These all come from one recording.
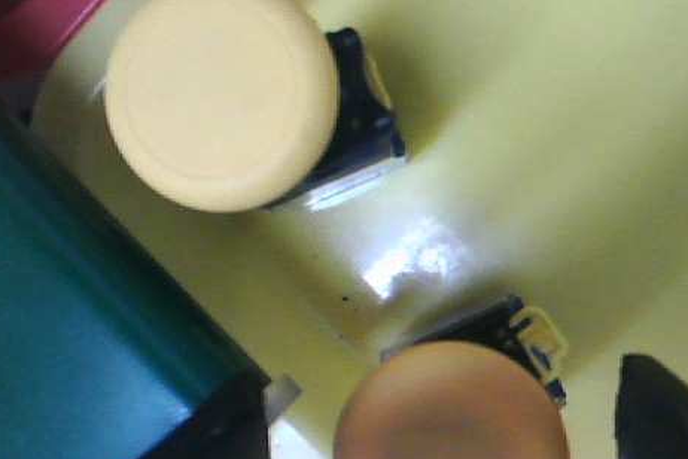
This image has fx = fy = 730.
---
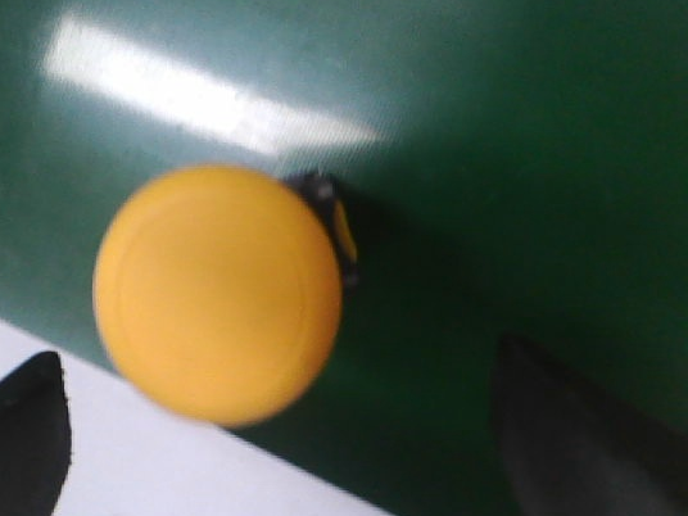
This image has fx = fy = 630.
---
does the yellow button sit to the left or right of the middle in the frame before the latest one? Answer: right
